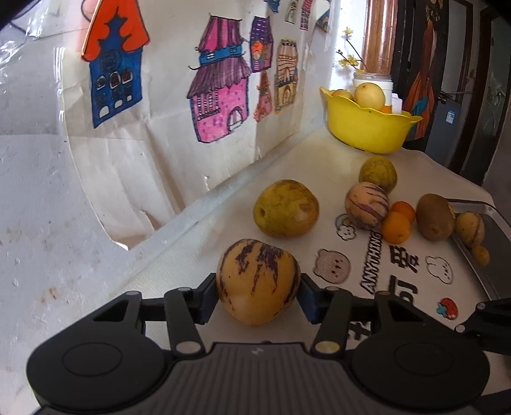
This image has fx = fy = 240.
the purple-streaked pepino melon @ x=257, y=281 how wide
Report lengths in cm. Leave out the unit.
4.7

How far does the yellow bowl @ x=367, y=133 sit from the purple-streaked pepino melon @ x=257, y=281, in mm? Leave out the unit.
377

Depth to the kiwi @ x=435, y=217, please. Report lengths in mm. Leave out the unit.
208

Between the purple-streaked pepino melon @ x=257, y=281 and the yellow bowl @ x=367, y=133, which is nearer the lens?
purple-streaked pepino melon

